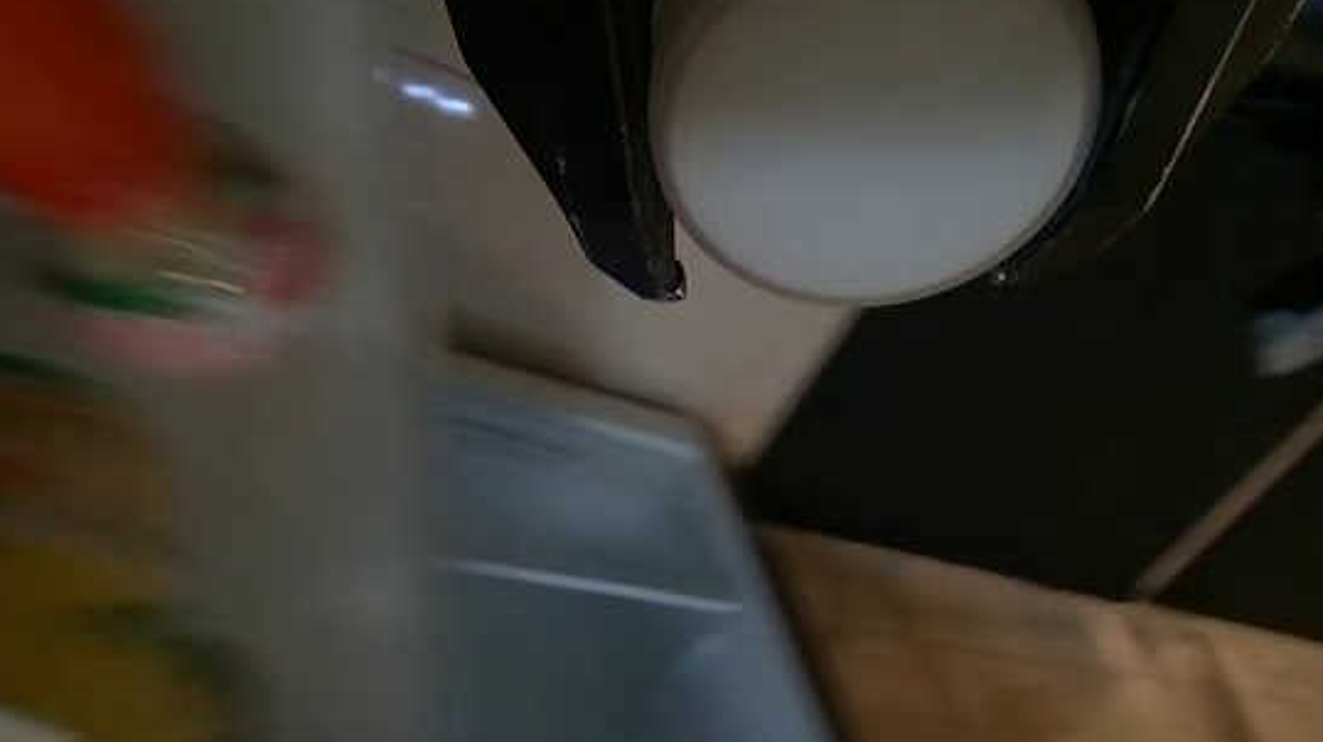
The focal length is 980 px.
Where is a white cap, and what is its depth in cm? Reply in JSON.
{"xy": [879, 104], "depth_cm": 7.3}
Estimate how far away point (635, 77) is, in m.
0.074
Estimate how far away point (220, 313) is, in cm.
16.9
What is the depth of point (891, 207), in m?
0.079
